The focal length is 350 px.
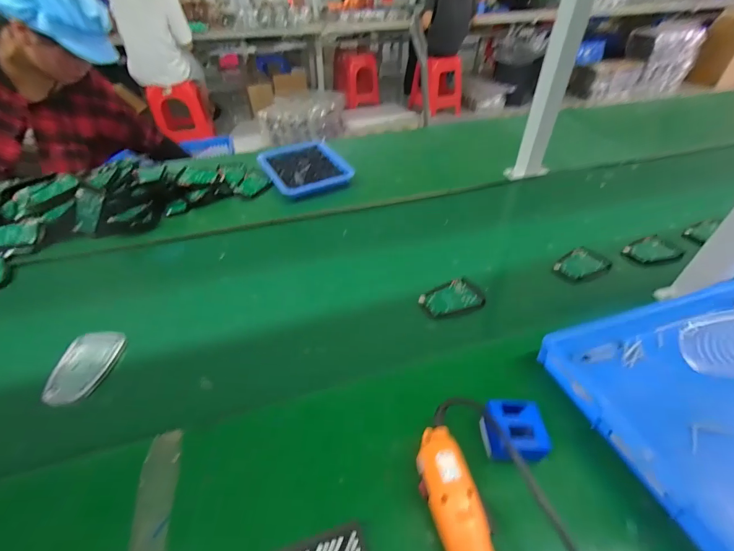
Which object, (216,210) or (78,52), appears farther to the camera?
(78,52)

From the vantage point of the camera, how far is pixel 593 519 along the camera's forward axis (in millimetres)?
336

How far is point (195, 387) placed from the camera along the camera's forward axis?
0.435 metres

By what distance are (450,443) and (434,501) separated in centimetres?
5.5

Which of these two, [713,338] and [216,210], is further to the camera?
[216,210]

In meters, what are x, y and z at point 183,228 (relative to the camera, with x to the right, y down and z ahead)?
(-0.369, -0.095, 0.702)

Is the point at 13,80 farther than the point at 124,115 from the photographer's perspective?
No

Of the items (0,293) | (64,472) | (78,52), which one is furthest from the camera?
(78,52)

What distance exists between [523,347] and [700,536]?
9.45 inches

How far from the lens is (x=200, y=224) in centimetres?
71.4

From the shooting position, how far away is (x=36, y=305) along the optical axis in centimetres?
59.5

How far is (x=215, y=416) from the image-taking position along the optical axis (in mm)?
409

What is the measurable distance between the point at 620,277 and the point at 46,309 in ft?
3.191

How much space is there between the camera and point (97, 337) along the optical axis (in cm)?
48.7

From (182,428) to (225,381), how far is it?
69 millimetres

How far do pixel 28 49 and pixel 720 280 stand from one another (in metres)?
1.550

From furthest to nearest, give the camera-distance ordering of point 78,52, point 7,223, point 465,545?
point 78,52 → point 7,223 → point 465,545

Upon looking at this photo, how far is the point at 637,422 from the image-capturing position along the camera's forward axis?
380 millimetres

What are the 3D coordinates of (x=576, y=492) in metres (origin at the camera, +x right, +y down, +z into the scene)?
(0.216, 0.223, 0.359)

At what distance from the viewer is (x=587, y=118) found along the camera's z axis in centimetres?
114.1

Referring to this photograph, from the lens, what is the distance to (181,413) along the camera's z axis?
0.407m

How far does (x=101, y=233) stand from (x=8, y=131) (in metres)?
0.653

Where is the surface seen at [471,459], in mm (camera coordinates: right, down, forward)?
(115, 202, 383)
